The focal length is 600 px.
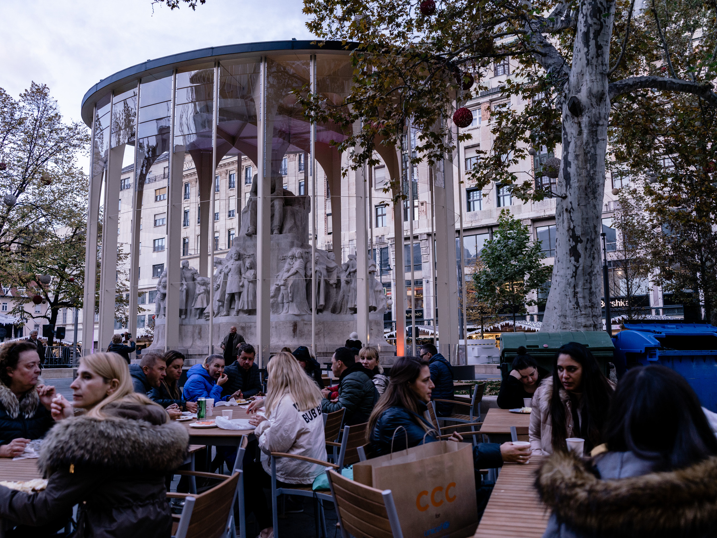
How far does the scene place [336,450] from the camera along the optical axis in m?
5.39

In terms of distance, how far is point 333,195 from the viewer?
62.6ft

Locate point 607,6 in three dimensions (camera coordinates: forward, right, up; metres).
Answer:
(9.80, 3.99, 4.21)

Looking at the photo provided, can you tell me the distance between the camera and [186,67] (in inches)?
640

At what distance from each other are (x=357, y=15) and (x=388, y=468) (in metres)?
10.7

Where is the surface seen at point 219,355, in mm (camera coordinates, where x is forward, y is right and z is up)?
(7847, -1811, -1123)

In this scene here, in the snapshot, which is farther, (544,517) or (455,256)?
(455,256)

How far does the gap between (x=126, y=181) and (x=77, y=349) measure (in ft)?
27.2

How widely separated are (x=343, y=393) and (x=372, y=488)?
3.31 meters

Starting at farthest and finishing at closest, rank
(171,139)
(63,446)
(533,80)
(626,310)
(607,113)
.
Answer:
(626,310) > (171,139) > (533,80) > (607,113) > (63,446)

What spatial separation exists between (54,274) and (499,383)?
20313 mm

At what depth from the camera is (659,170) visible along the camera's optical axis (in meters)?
17.0

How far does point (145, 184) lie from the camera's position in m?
21.9

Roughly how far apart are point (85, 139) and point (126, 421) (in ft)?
84.6

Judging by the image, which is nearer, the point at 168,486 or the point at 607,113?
the point at 168,486

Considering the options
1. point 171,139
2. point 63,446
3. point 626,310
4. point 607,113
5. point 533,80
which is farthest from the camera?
point 626,310

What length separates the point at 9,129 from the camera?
2225cm

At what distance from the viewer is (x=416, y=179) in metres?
34.8

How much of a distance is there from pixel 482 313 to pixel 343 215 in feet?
41.0

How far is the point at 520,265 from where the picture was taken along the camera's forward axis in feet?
106

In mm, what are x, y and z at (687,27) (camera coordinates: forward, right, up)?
(16344, 8745, 6431)

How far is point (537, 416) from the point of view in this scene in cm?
400

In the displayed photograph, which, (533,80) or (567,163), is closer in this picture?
(567,163)
